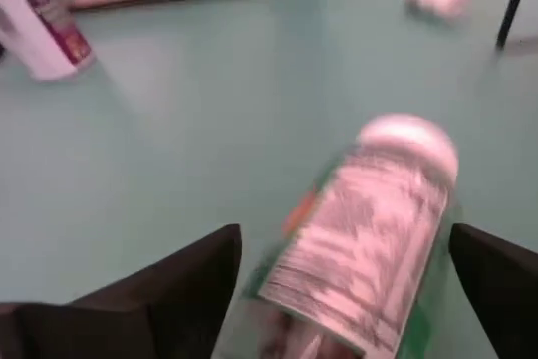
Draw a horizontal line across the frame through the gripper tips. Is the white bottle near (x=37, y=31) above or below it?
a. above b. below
a
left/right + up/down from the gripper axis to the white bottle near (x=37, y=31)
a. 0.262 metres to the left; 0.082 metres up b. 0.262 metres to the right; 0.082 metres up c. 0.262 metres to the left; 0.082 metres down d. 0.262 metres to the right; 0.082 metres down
a
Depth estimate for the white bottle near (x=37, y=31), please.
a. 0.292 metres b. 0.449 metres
a
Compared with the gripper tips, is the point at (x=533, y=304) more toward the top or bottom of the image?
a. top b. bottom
b
